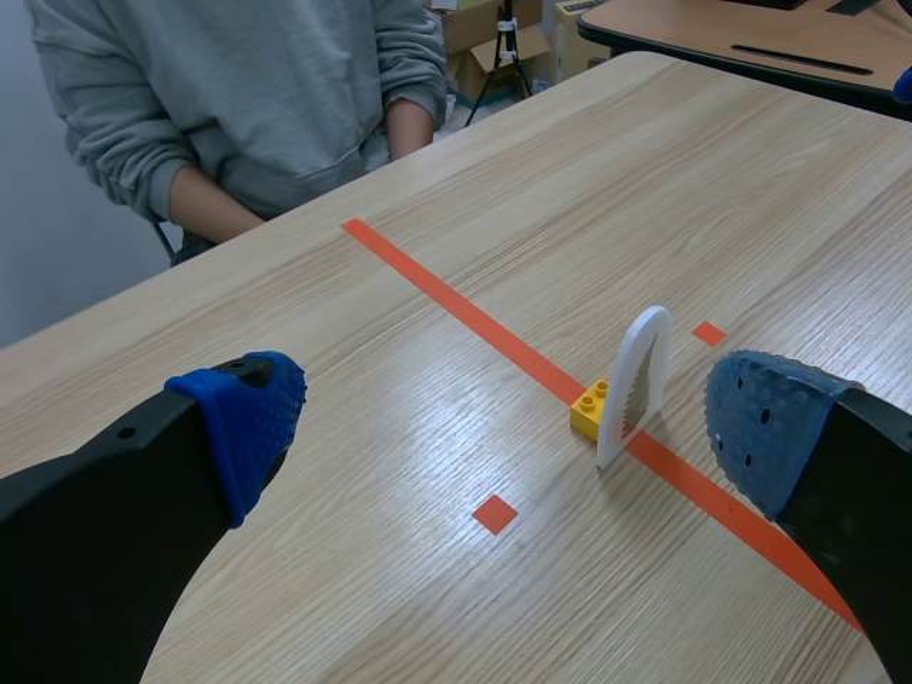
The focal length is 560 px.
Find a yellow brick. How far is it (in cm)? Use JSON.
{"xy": [589, 411], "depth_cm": 35.0}
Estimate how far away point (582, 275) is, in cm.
44.9
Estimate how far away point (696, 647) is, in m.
0.270
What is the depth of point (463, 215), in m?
0.511
